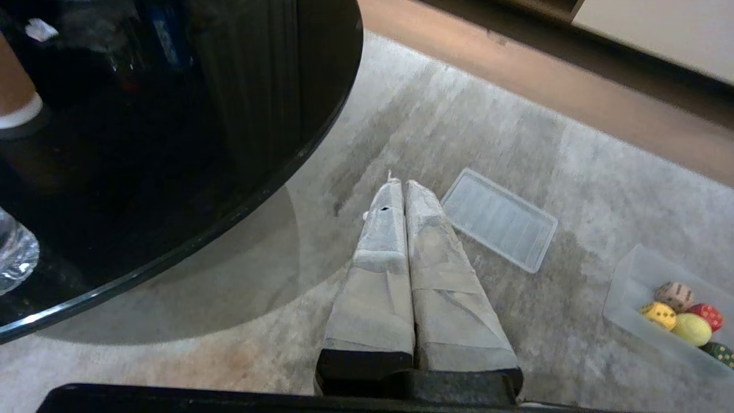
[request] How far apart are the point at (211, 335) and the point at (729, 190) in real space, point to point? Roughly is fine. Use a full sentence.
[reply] distance from the point at (211, 335) to the point at (729, 190) is roughly 56 in
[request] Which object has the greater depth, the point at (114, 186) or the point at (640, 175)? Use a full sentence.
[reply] Of the point at (114, 186) and the point at (640, 175), the camera is farther from the point at (640, 175).
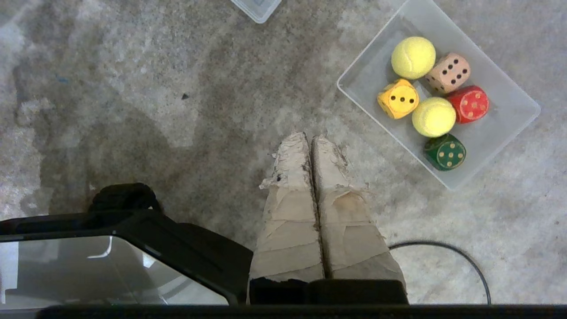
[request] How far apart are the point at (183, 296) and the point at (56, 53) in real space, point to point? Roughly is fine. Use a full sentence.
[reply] distance from the point at (183, 296) to the point at (56, 53) is roughly 20 in
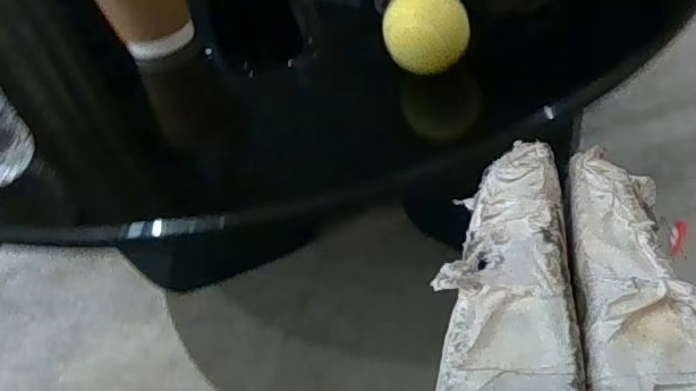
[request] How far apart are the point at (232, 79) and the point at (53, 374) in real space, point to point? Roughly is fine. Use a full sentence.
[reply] distance from the point at (232, 79) to the point at (53, 374) is roughly 23 in
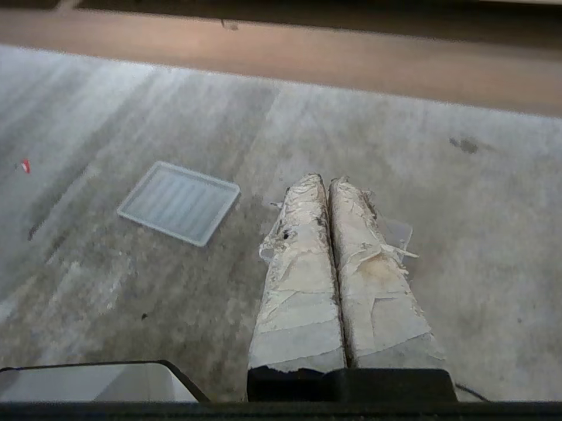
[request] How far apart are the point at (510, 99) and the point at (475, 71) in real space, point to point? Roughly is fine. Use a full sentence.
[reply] distance from the point at (510, 99) to the point at (475, 71) is roughly 6 in
